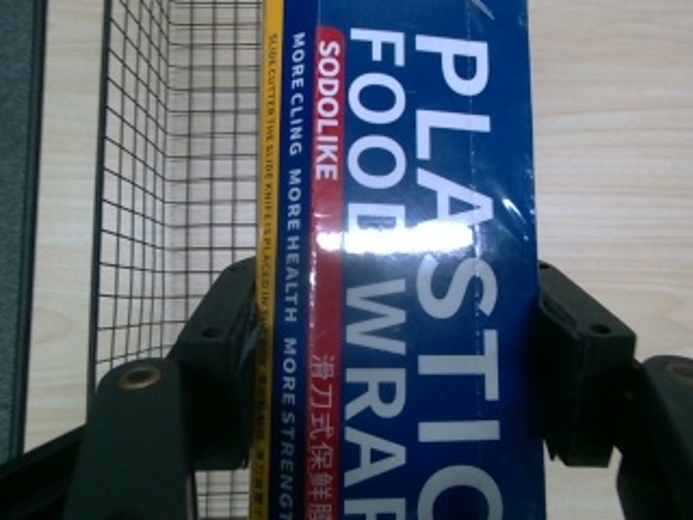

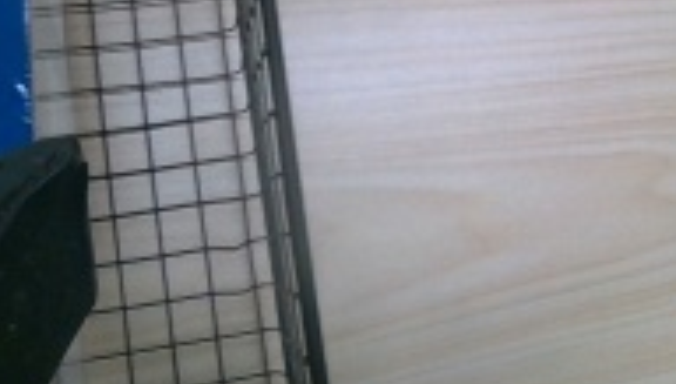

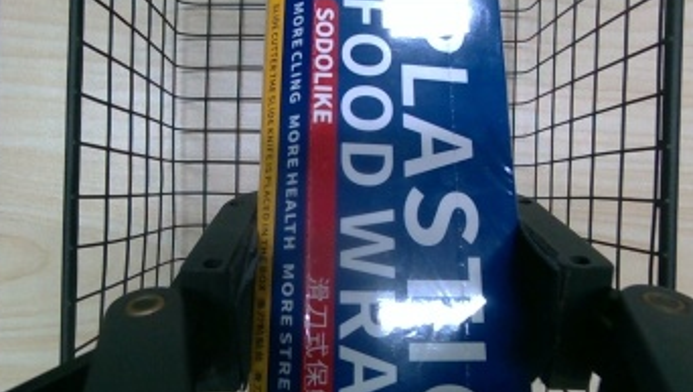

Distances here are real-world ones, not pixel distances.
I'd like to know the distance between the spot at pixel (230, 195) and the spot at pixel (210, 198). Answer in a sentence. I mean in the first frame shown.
My estimate is 11 millimeters.

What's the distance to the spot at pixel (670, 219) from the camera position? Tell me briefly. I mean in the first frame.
Estimated at 270 millimeters.

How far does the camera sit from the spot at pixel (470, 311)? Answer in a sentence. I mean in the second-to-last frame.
It's about 247 millimeters away.

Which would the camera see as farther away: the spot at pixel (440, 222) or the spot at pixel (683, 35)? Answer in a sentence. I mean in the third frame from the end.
The spot at pixel (683, 35) sits farther back.

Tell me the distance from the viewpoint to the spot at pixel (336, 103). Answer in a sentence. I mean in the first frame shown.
It's about 74 millimeters away.

